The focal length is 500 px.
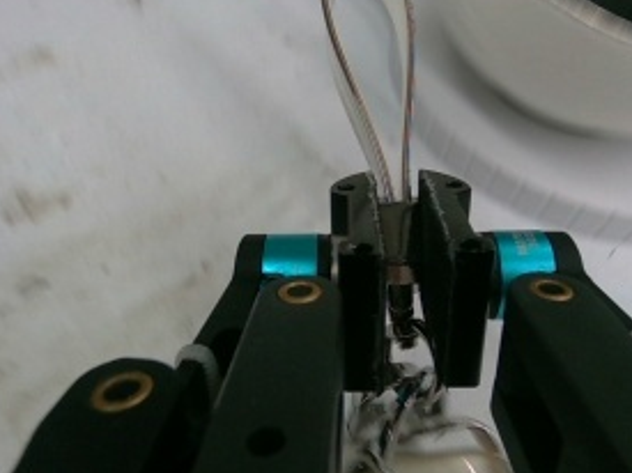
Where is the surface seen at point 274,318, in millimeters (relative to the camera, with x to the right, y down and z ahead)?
(-6, 11, 70)

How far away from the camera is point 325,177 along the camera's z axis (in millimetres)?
178

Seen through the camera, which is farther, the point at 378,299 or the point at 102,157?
the point at 102,157

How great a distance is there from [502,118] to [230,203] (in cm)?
10.1

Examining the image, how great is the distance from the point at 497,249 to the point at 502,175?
0.292 ft

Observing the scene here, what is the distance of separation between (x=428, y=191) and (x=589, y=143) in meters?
0.097

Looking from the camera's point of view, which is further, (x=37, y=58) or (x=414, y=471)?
(x=37, y=58)

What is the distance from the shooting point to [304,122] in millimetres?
192

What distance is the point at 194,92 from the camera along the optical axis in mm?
200

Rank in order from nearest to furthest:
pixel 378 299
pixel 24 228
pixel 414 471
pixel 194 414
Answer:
pixel 194 414
pixel 378 299
pixel 414 471
pixel 24 228

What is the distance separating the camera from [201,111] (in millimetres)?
195

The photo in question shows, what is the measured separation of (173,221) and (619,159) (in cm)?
15.4

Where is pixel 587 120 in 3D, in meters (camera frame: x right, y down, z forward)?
(0.086, -0.037, 0.152)

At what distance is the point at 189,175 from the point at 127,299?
0.049 metres

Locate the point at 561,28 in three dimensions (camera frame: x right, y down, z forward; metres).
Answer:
(0.064, -0.054, 0.125)

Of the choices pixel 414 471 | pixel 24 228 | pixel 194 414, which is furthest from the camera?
pixel 24 228

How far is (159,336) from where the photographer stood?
0.147 m

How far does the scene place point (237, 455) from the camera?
49 millimetres

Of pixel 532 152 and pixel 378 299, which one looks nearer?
pixel 378 299

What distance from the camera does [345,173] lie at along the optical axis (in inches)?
7.06

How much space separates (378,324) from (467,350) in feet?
0.058

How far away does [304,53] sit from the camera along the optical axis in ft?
0.701

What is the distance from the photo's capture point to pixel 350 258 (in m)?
0.087
